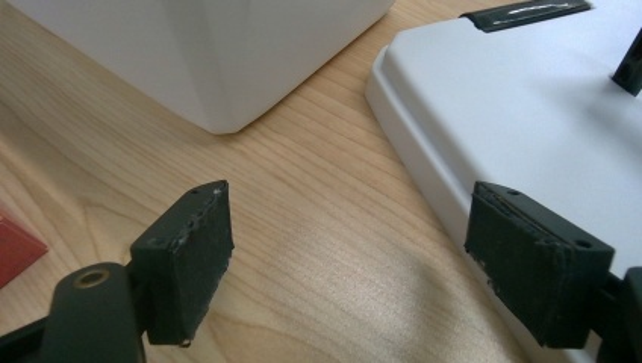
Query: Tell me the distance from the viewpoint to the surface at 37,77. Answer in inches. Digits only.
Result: 6.9
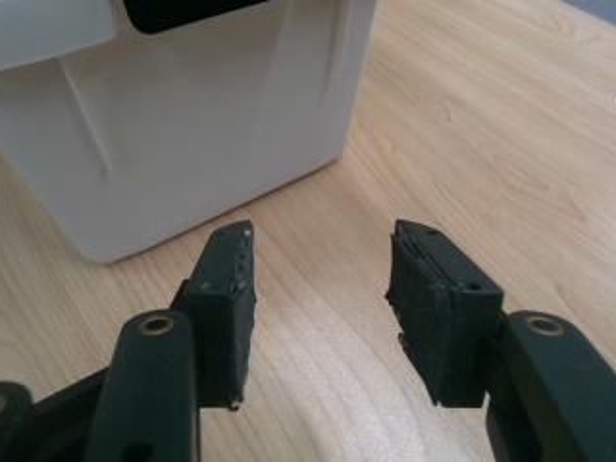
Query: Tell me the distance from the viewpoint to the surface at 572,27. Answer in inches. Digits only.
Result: 14.2
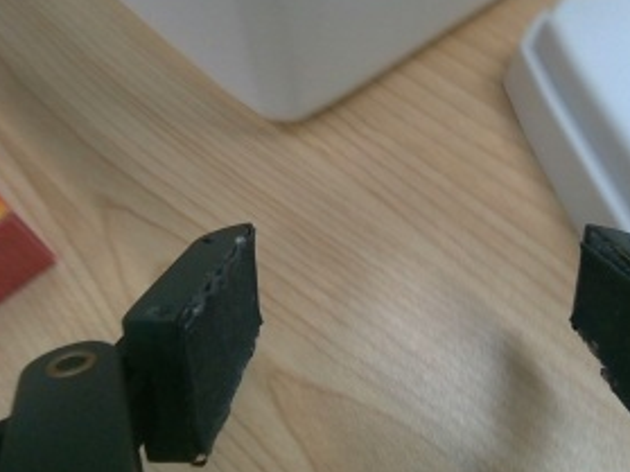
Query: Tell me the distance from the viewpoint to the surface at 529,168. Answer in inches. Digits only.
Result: 5.7
